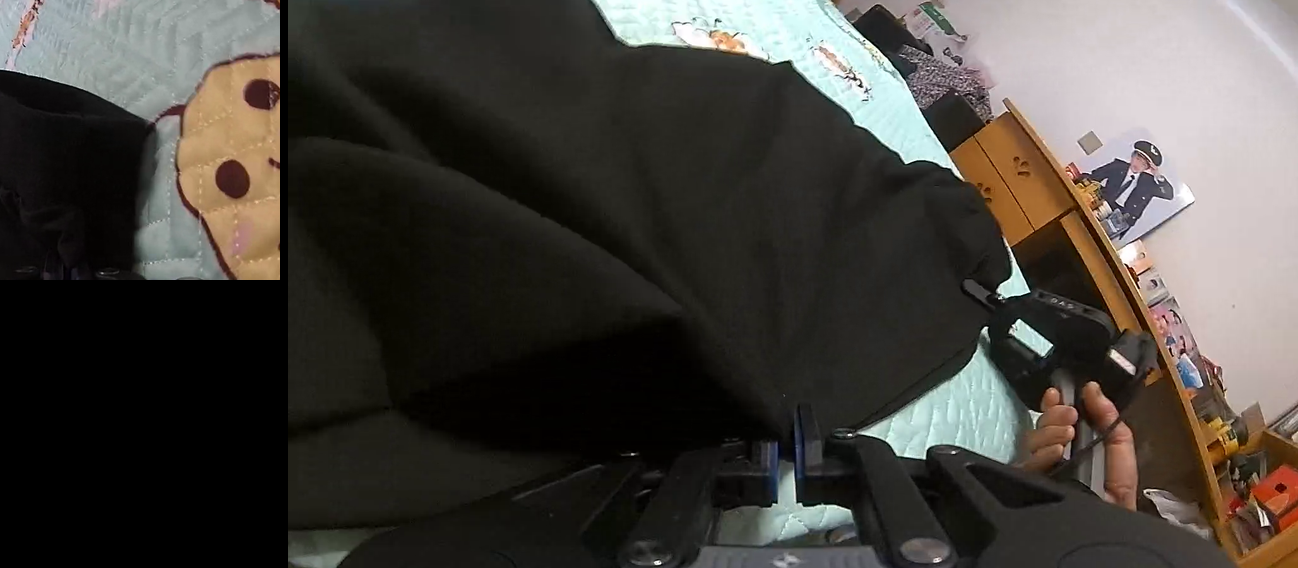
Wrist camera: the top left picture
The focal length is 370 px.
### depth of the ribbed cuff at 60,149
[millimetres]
It's 124 mm away.

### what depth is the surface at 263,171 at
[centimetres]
Somewhere near 10.3 cm.

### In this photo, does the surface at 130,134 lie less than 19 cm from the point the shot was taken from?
yes

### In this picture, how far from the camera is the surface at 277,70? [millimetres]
Somewhere near 109 mm.

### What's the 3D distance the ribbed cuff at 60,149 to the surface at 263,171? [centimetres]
Around 6.6 cm.

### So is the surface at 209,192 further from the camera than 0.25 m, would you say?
no

